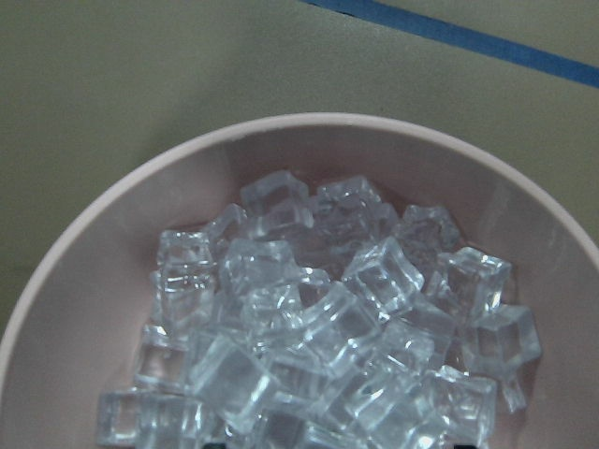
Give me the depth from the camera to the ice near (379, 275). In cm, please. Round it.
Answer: Roughly 17 centimetres.
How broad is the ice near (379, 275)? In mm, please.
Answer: Roughly 24 millimetres.
